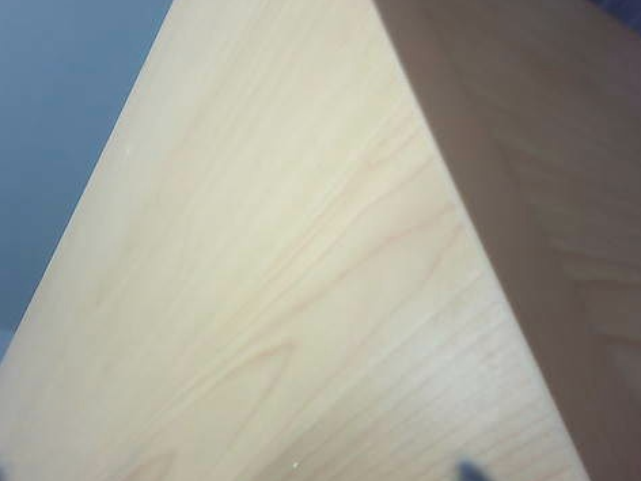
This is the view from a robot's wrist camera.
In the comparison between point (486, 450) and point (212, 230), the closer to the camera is point (486, 450).
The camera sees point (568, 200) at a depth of 20 cm.
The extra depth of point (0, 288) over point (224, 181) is 193 cm.
